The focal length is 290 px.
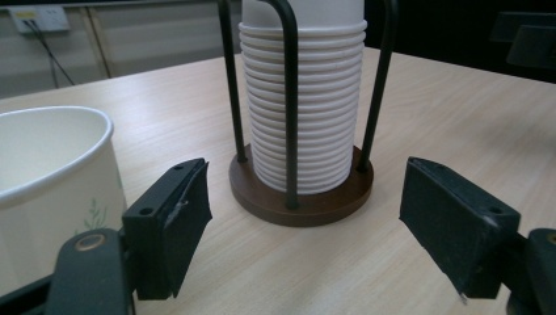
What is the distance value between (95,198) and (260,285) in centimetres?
8.7

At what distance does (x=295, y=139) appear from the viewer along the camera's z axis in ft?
0.50

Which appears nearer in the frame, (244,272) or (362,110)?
(244,272)

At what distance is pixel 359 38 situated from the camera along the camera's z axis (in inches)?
5.92

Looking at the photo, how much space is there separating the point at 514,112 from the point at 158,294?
1.337ft

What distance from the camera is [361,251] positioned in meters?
0.16

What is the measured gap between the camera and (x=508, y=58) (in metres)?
0.19

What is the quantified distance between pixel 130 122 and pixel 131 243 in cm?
27.6

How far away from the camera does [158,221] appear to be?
0.06m

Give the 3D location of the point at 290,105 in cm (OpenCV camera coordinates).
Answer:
(0.6, -2.6, 14.0)

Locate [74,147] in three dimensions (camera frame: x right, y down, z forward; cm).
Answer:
(-10.3, -0.5, 14.3)

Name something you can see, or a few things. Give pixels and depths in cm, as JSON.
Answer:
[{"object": "cup", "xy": [45, 190], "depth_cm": 9.1}]

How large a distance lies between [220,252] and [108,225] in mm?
67

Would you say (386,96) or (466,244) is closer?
(466,244)

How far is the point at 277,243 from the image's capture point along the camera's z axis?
0.17m

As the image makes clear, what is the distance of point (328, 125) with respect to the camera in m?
0.16

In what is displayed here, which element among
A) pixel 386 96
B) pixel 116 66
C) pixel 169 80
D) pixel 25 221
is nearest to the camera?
pixel 25 221

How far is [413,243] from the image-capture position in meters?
0.17
